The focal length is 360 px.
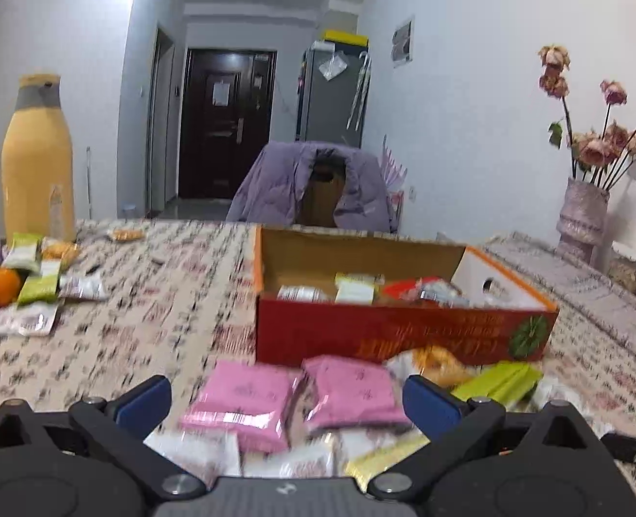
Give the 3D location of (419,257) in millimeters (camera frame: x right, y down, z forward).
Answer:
(154, -3, 538)

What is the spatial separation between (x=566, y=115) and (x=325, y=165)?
2.833 feet

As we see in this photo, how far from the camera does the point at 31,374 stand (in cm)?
22.8

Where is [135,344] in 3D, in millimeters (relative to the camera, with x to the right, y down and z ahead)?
(-171, 79, 304)

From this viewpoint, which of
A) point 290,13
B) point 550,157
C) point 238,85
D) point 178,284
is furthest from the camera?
point 238,85

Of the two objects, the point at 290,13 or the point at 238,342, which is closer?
the point at 238,342

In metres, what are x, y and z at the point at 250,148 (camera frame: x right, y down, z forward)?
(-0.871, -1.470, 4.632)

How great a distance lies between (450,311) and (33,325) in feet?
1.34

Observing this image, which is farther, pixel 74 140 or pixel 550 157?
pixel 74 140

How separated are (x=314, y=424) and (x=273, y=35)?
5004mm

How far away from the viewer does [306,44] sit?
13.993ft

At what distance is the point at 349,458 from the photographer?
7.53 inches

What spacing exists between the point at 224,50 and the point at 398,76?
293.6 cm

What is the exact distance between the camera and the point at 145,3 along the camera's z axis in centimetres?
228.5

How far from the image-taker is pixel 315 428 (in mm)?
225

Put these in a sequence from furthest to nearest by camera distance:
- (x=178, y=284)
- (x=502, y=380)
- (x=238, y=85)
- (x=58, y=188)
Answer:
(x=238, y=85), (x=58, y=188), (x=178, y=284), (x=502, y=380)

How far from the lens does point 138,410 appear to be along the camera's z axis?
9.7 cm

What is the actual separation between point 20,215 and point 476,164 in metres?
1.59

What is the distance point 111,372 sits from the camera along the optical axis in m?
0.26

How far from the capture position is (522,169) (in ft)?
3.76

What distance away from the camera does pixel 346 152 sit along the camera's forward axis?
51.25 inches

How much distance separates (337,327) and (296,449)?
0.353 ft

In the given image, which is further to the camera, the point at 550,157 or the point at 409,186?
the point at 409,186
